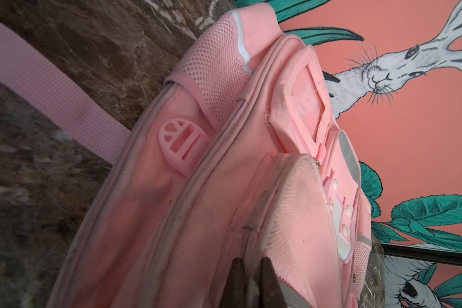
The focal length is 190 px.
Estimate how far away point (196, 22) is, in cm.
19.8
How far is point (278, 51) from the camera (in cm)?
16.0
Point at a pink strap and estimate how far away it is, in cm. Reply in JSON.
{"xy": [37, 87], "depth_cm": 10.6}
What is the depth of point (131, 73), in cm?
14.5
